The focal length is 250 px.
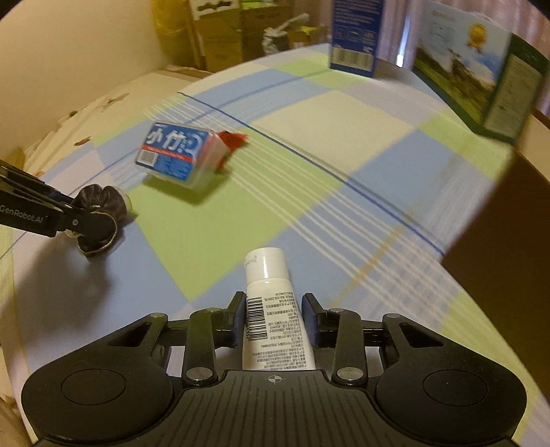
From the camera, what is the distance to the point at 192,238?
20.3cm

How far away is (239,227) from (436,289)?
168 mm

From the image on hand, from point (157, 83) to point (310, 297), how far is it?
1.459 m

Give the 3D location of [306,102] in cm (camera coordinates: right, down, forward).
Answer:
(4.6, -19.3, 33.0)

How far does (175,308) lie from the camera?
0.168 m

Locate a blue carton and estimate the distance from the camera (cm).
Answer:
(354, 38), 34.5 cm

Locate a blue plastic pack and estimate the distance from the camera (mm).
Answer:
[178, 155], 207 mm

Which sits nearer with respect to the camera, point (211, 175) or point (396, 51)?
point (211, 175)

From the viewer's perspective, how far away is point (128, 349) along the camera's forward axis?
2.40 inches

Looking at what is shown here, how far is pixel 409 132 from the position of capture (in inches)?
11.47

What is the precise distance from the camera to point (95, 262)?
18.8 cm

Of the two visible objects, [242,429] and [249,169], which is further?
[249,169]

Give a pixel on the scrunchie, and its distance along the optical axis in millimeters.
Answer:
(103,202), 187 millimeters

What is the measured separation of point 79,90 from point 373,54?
1588mm

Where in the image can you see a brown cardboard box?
(508, 223)

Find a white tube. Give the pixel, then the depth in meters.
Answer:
(267, 274), 0.140 meters

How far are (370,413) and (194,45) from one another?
4.958ft

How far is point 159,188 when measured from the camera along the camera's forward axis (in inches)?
9.35

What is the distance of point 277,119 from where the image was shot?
11.94 inches

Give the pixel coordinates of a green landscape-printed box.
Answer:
[474,78]

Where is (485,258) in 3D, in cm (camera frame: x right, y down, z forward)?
(15.1, 1.4, 13.8)

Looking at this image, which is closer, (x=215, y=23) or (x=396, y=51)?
(x=396, y=51)

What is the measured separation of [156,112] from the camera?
13.25 inches
